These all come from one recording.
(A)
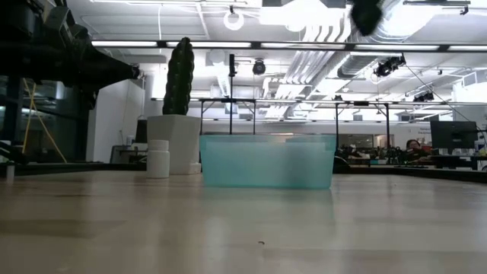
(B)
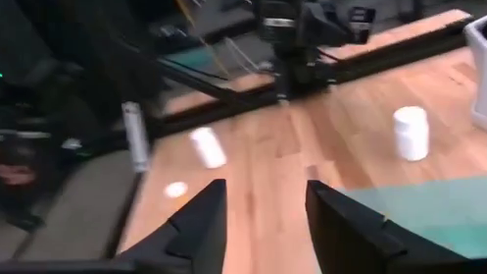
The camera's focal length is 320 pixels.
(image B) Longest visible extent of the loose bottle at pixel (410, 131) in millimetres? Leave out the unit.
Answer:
80
